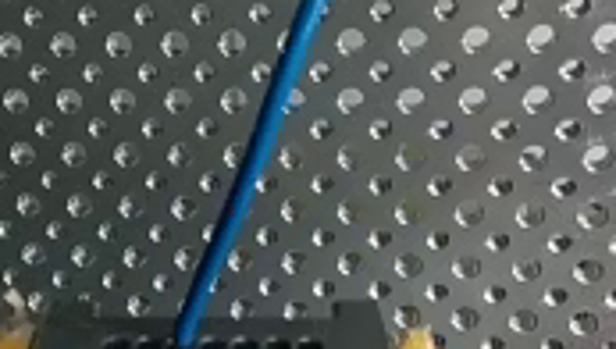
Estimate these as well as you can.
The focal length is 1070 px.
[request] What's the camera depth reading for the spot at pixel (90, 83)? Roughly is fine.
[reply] 374 mm
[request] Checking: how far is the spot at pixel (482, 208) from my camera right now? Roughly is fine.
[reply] 377 mm
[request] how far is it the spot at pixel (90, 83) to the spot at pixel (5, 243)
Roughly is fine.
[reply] 74 mm
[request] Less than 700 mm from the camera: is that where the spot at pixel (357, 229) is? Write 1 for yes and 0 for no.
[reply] 1
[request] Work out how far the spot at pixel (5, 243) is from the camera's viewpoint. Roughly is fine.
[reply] 398 mm
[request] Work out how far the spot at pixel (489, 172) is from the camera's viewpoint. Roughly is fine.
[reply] 371 mm
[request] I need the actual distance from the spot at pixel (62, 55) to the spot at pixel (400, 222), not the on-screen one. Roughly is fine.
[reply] 133 mm
